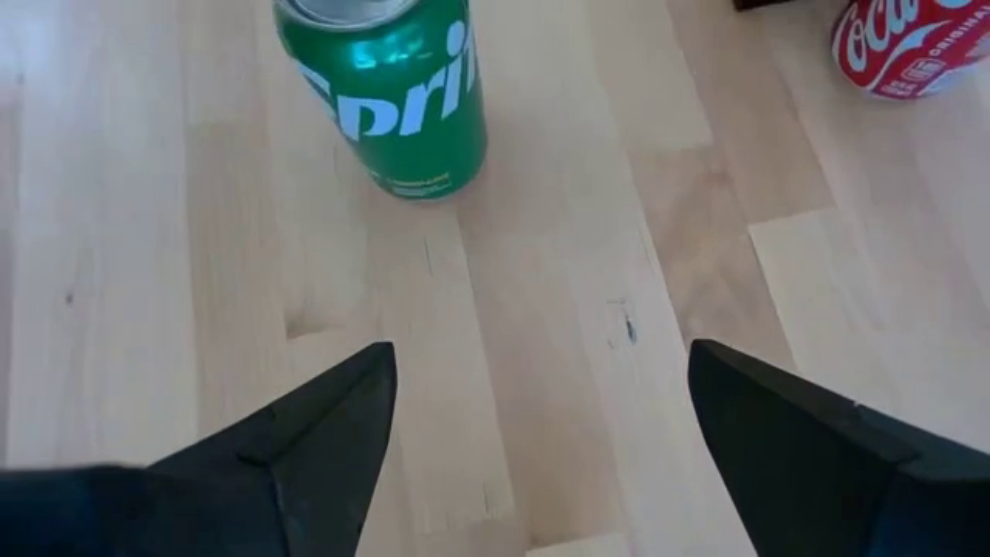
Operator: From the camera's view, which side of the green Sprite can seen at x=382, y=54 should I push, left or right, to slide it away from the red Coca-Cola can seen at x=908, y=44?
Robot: right
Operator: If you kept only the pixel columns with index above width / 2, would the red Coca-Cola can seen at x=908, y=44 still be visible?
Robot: yes
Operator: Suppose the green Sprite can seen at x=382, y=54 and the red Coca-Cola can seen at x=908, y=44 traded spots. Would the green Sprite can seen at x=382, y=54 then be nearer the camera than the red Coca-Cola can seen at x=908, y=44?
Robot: no
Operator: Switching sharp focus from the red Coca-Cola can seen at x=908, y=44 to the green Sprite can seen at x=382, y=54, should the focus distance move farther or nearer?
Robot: nearer
